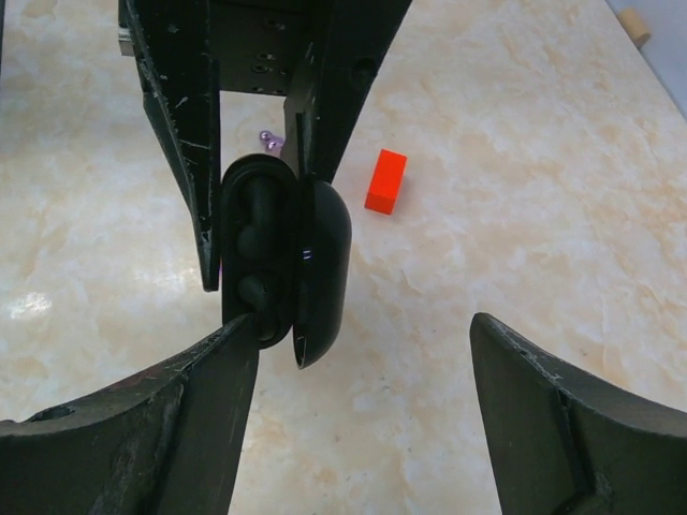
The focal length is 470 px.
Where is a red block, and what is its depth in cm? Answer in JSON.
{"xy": [384, 179], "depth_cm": 39.9}
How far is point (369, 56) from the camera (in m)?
0.13
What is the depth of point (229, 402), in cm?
11.5
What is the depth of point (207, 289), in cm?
15.6
